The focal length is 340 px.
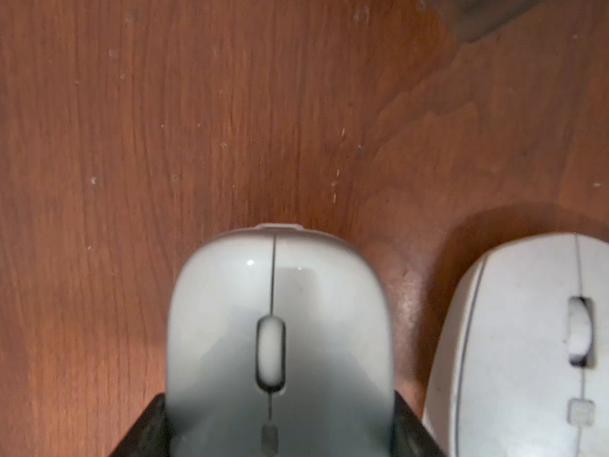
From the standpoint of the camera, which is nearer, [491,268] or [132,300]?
[491,268]

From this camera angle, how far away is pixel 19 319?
0.433 ft

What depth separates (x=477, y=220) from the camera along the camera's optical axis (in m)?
0.116

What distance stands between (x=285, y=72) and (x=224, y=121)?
25 millimetres

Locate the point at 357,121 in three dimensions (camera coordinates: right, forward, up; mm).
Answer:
(17, 111, 33)

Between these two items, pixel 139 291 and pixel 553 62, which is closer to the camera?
pixel 553 62

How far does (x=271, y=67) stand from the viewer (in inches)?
4.29

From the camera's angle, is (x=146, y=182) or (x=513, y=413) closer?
(x=513, y=413)

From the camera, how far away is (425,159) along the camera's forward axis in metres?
0.113

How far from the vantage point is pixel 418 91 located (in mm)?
109

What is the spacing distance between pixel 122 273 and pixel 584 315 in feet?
0.489

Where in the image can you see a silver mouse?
(275, 299)

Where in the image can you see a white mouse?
[556,358]

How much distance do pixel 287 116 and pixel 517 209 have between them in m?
0.081

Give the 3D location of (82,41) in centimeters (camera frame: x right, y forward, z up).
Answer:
(-7.6, 11.0, 5.9)

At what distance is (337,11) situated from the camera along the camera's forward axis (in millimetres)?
105

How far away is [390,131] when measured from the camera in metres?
0.111

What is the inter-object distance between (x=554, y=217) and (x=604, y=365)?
4.2 cm

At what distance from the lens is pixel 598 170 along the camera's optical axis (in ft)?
0.364
